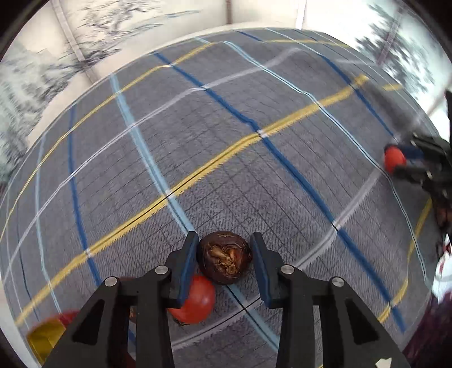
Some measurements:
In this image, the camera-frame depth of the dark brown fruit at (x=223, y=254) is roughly 10.7 centimeters.
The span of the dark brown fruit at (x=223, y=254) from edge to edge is 3.6 centimeters.
